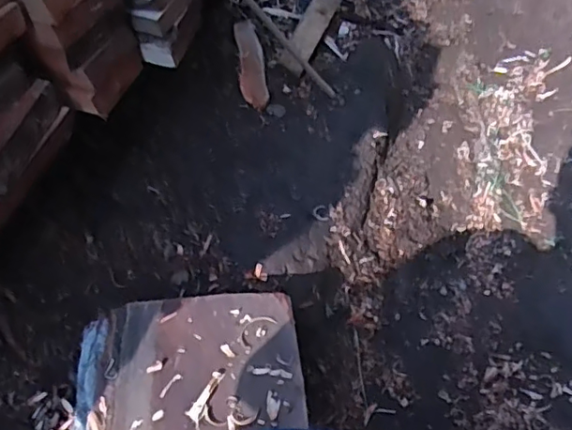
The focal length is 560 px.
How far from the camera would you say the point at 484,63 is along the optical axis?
1.353m

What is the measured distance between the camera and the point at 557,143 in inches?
44.46

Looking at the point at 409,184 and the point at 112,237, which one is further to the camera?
the point at 409,184

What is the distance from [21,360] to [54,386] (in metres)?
0.069

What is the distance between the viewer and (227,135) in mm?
1113

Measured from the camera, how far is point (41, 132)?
0.763 m

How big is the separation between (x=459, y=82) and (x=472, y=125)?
139 millimetres

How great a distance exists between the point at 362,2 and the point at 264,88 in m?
0.403

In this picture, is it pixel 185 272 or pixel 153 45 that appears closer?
pixel 153 45

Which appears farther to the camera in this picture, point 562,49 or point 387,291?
point 562,49

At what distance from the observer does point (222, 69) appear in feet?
3.880

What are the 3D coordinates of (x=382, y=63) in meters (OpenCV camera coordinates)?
(0.213, -0.336, 1.250)

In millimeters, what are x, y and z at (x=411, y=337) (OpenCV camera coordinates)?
(221, 216, 996)

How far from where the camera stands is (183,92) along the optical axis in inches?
45.01

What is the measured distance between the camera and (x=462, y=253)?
1082 mm

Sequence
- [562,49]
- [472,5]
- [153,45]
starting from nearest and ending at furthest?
[153,45] → [562,49] → [472,5]

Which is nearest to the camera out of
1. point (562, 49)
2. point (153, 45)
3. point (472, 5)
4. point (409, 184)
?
point (153, 45)

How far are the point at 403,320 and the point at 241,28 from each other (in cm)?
72.0

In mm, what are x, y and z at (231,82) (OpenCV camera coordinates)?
(-114, -276, 1173)

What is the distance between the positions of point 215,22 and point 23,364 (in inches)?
31.35

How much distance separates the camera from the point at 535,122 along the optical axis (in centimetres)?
118.3

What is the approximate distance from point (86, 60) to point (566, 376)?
2.790 ft

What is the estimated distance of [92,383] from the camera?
79.3 centimetres
